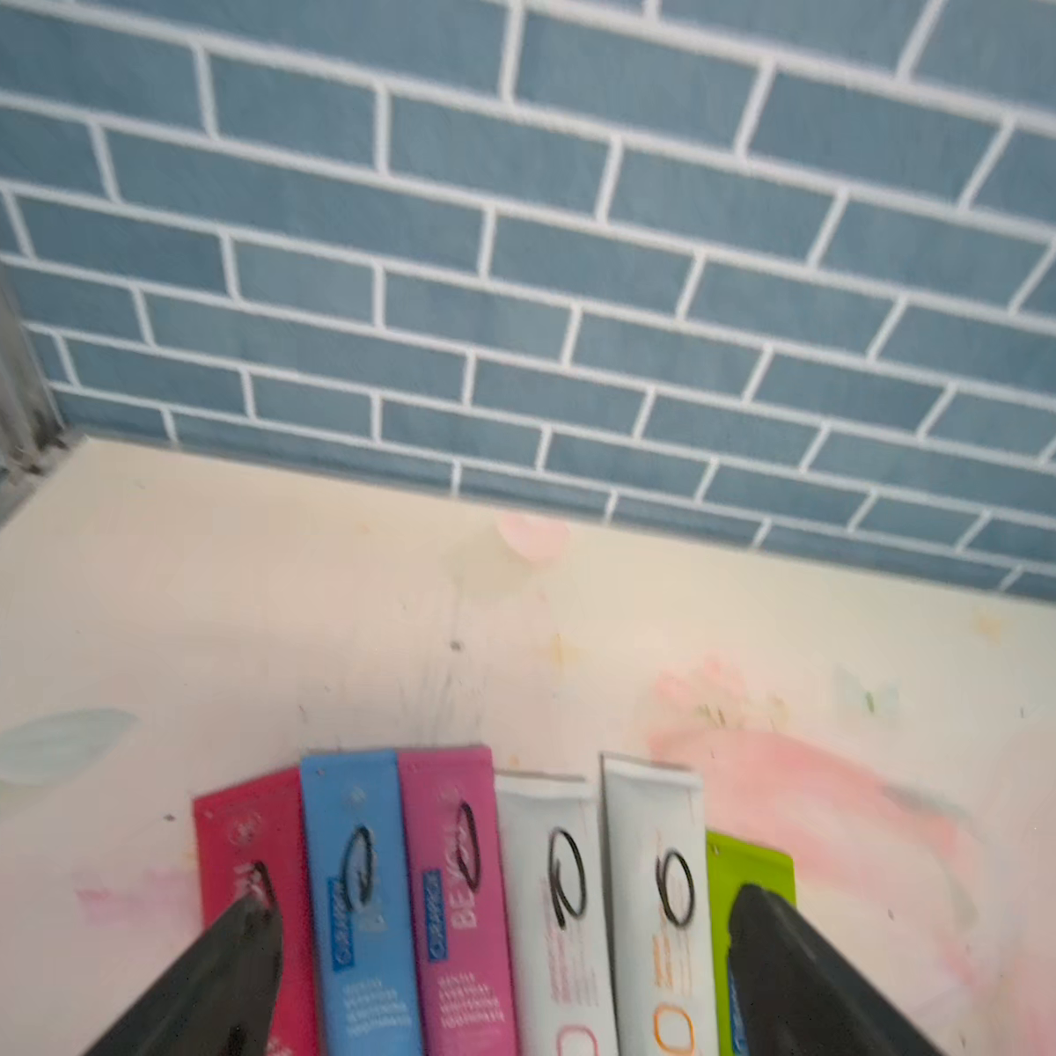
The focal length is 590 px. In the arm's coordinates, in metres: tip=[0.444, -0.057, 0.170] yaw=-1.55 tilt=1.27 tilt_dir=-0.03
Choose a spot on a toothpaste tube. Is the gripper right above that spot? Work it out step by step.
Toothpaste tube: at (460, 940)
Going straight down, the gripper lands at: (428, 1043)
Gap right in the picture ≈ 0.009 m
Gap up in the picture ≈ 0.029 m
Picture right, in the arm's axes = (cos(yaw), sin(yaw)) = (cos(-1.55), sin(-1.55)) = (0.021, -1.000)
Picture up, in the arm's axes = (-sin(yaw), cos(yaw)) = (1.000, 0.021)
Move = gap right × picture right + gap up × picture up = 0.009 × (0.021, -1.000) + 0.029 × (1.000, 0.021) = (0.029, -0.008) m
New position = tip + move = (0.444, -0.057) + (0.029, -0.008) = (0.473, -0.065) m
Distance to move = √(0.029² + (-0.008)²) = 0.030 m
Lined up (within 0.02 m)? 0.030 ≥ 0.02, so no
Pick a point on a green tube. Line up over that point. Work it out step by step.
Green tube: at (742, 863)
Going straight down, the gripper lands at: (428, 1043)
Gap right in the picture ≈ 0.138 m
Gap up in the picture ≈ 0.066 m
Picture right, in the arm's axes = (cos(yaw), sin(yaw)) = (cos(-1.55), sin(-1.55)) = (0.021, -1.000)
Picture up, in the arm's axes = (-sin(yaw), cos(yaw)) = (1.000, 0.021)
Move = gap right × picture right + gap up × picture up = 0.138 × (0.021, -1.000) + 0.066 × (1.000, 0.021) = (0.069, -0.137) m
New position = tip + move = (0.444, -0.057) + (0.069, -0.137) = (0.513, -0.194) m
Distance to move = √(0.069² + (-0.137)²) = 0.153 m
Already lined up (within 0.02 m)? 0.153 ≥ 0.02, so no
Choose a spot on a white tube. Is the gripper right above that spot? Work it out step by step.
White tube: at (654, 797)
Going straight down, the gripper lands at: (428, 1043)
Gap right in the picture ≈ 0.101 m
Gap up in the picture ≈ 0.093 m
Picture right, in the arm's axes = (cos(yaw), sin(yaw)) = (cos(-1.55), sin(-1.55)) = (0.021, -1.000)
Picture up, in the arm's axes = (-sin(yaw), cos(yaw)) = (1.000, 0.021)
Move = gap right × picture right + gap up × picture up = 0.101 × (0.021, -1.000) + 0.093 × (1.000, 0.021) = (0.095, -0.099) m
New position = tip + move = (0.444, -0.057) + (0.095, -0.099) = (0.539, -0.156) m
Distance to move = √(0.095² + (-0.099)²) = 0.137 m
Lined up (within 0.02 m)? 0.137 ≥ 0.02, so no
